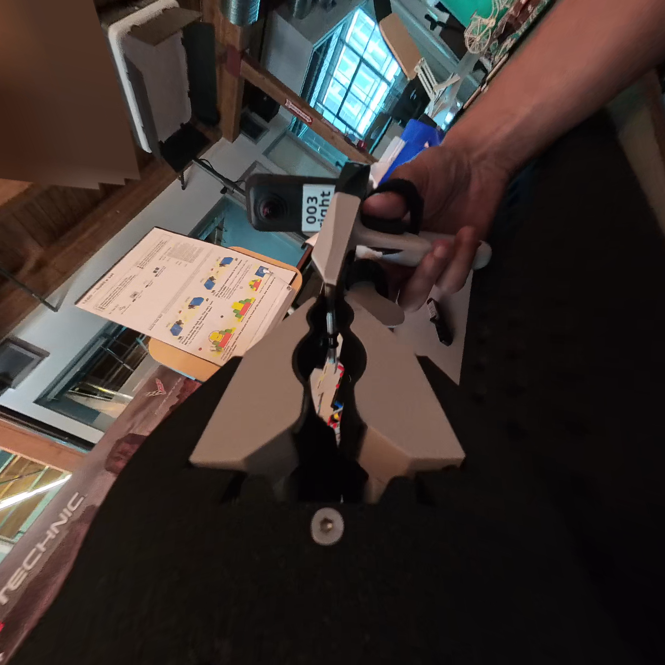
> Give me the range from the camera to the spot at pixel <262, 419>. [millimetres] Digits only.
74
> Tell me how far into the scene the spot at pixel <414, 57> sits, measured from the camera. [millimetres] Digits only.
1273
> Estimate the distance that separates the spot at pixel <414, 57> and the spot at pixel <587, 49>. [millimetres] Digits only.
1549
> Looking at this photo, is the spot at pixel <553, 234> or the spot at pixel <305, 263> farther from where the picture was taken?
spot at pixel <305, 263>
